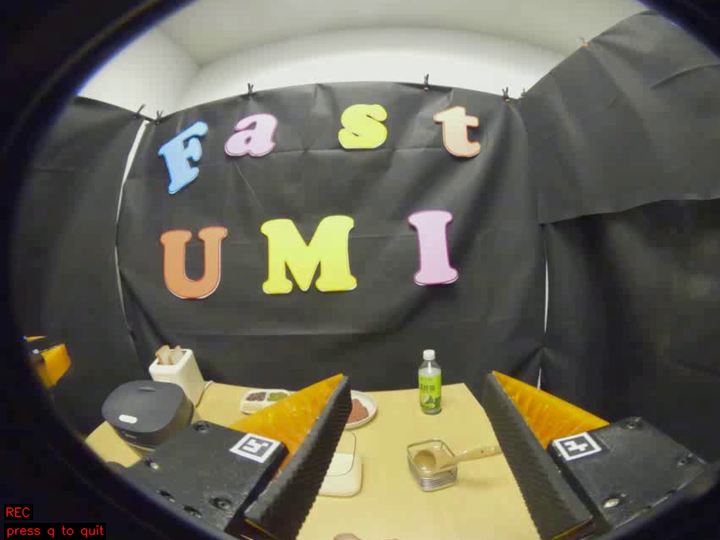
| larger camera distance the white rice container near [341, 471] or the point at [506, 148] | the point at [506, 148] |
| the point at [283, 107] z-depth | 0.913 meters |
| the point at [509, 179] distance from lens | 0.901 meters |
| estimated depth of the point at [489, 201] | 0.916 meters |
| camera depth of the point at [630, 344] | 0.450 meters |
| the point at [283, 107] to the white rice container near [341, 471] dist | 1.339 meters |
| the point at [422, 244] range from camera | 0.933 meters |
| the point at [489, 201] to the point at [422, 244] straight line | 0.332 meters |
